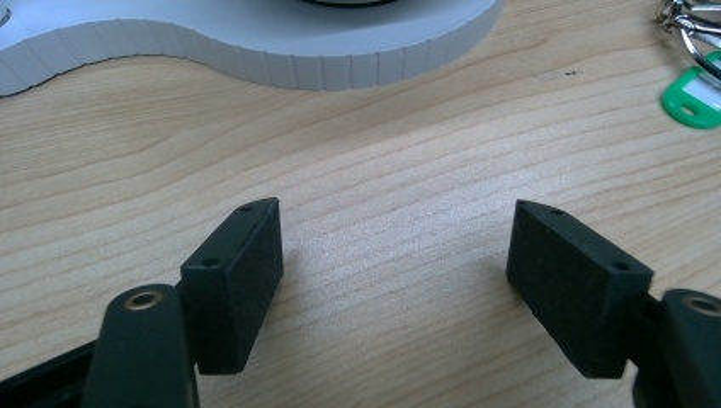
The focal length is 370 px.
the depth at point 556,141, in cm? 12.9 cm
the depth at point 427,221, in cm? 11.3 cm
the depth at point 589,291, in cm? 6.5 cm
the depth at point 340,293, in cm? 10.3 cm
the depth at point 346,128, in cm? 13.1 cm
